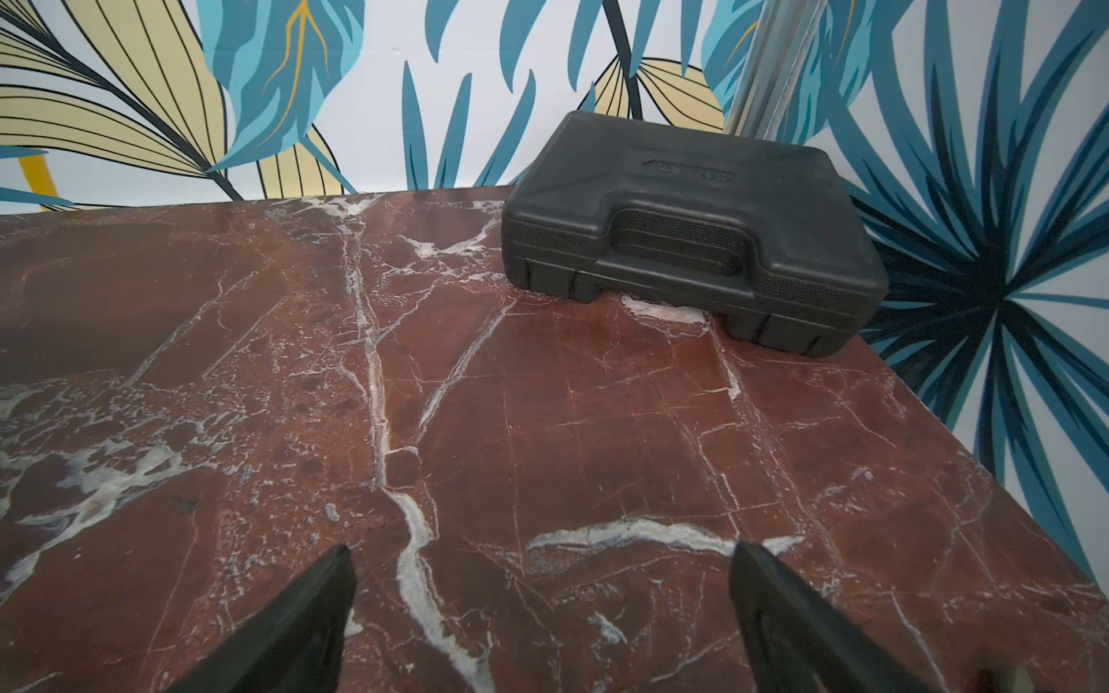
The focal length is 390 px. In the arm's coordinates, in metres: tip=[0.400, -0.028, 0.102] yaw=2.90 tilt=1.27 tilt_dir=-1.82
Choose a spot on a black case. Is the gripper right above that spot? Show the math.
Black case: at (687, 218)
Spot straight below the gripper: (539, 645)
Error right in the image ≈ 0.091 m
Error up in the image ≈ 0.200 m
Image right, in the arm's axes = (cos(yaw), sin(yaw)) = (cos(2.90), sin(2.90)) = (-0.971, 0.239)
Image up, in the arm's axes = (-sin(yaw), cos(yaw)) = (-0.239, -0.971)
Move = error right × image right + error up × image up = 0.091 × (-0.971, 0.239) + 0.200 × (-0.239, -0.971) = (-0.136, -0.172) m
Target = tip + move = (0.400, -0.028) + (-0.136, -0.172) = (0.264, -0.200) m
Distance to move = √((-0.136)² + (-0.172)²) = 0.219 m
Lined up (within 0.02 m)? 0.219 ≥ 0.02, so no
